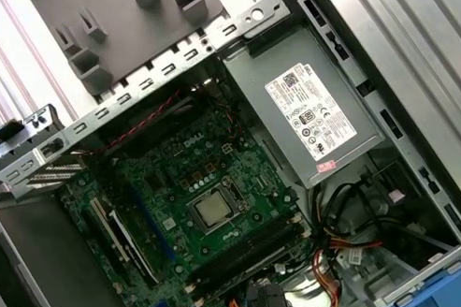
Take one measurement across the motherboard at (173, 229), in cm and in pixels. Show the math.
Physical size ≈ 24.3 cm
Endpoints: (104, 269), (276, 172)
Size in the image = √((276 - 104)² + (269 - 172)²) = 197 px
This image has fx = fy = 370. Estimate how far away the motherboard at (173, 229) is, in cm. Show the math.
Distance from the camera = focal length × physical size / size in the image = 370 × 24.3 / 197 = 45.6 cm
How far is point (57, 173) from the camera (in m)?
0.40
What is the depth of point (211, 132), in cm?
45.9
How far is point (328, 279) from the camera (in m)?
0.42
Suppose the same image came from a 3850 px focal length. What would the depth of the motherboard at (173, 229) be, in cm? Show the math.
Distance from the camera = focal length × physical size / size in the image = 3850 × 24.3 / 197 = 474.9 cm
